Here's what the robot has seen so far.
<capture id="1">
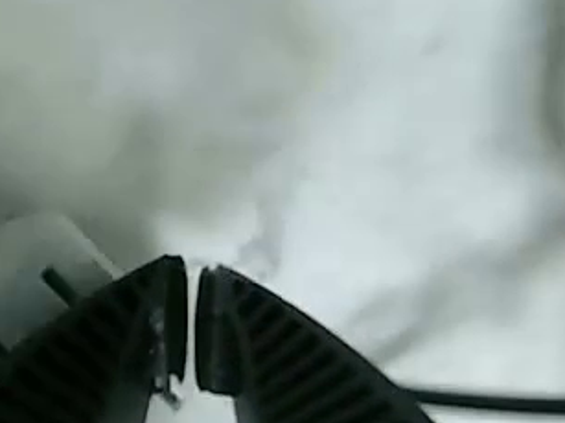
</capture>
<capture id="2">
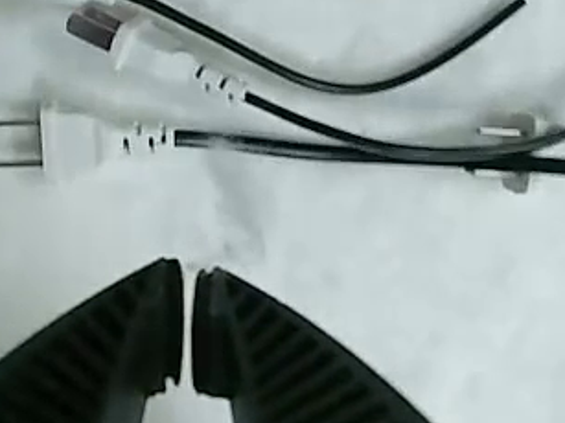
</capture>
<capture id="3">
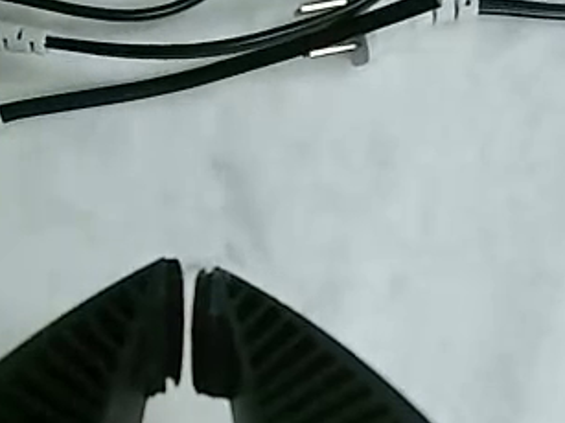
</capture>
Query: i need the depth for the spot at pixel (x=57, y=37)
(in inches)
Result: ~9.1 inches
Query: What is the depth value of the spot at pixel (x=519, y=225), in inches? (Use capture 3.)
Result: ~9.9 inches
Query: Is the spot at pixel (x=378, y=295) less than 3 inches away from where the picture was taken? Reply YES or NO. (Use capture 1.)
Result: NO
